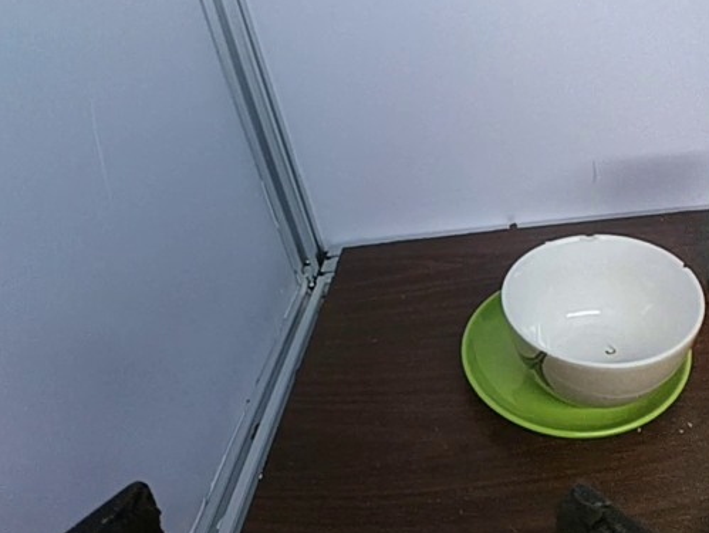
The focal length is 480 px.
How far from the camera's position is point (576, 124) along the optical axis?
0.413 m

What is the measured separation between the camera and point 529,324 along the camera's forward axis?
10.74 inches

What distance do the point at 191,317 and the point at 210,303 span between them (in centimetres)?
3.0

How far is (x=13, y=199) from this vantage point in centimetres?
19.2

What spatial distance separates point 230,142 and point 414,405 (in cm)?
27.9

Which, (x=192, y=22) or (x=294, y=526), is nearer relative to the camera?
(x=294, y=526)

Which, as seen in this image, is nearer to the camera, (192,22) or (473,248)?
(192,22)

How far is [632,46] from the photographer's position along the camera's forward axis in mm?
360

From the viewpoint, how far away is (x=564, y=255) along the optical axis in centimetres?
28.6

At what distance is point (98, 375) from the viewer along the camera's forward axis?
23.4 cm

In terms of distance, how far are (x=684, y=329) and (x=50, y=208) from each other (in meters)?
0.343

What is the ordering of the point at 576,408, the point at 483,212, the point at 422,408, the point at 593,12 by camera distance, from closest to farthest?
the point at 576,408 → the point at 422,408 → the point at 593,12 → the point at 483,212

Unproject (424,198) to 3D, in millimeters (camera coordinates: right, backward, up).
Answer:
(72, -486, 70)

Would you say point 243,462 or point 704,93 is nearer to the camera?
point 243,462

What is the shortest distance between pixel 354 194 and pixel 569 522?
0.437 m

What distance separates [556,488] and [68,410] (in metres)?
0.258

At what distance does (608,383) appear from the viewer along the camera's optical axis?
20.5 cm

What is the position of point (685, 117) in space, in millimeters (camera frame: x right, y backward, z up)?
(328, -379, 148)

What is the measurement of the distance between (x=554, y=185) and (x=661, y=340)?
24.6 centimetres

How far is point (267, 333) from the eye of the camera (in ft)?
1.446

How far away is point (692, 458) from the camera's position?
0.662ft

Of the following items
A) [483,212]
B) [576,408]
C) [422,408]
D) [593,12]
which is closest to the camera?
[576,408]

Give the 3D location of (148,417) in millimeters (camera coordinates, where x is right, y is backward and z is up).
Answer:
(-127, -266, -93)
